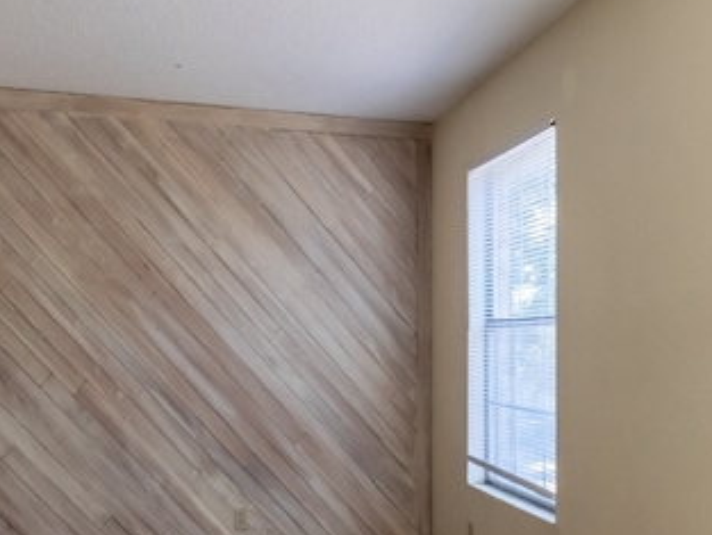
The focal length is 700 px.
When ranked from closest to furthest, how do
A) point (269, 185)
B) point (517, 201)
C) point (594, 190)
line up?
1. point (594, 190)
2. point (517, 201)
3. point (269, 185)

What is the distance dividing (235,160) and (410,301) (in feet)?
4.16

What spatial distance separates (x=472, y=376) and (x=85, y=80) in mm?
2431

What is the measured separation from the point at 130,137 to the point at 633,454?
287 cm

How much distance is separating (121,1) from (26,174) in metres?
1.29

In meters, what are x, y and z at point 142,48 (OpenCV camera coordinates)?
(-0.94, -0.94, 3.12)

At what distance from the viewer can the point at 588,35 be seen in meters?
2.68

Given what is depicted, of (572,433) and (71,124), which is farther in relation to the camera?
(71,124)

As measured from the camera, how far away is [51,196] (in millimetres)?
3584

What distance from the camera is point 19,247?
11.5 feet

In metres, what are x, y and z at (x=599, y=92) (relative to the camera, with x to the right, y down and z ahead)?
(0.85, -0.60, 2.59)

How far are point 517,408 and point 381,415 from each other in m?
1.00

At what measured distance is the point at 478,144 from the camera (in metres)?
3.58

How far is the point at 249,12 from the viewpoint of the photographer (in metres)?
2.81

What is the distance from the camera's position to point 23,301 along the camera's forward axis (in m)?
3.48

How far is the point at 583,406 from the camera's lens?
8.41 ft

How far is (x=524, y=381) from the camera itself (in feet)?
10.2

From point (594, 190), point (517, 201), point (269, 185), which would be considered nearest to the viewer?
point (594, 190)

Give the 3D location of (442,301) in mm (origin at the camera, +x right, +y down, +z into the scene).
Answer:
(479, 206, 3933)

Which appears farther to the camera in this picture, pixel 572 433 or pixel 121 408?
pixel 121 408

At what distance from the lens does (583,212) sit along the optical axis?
8.63 feet

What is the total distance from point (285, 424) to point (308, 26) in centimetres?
204

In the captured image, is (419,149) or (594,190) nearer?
(594,190)
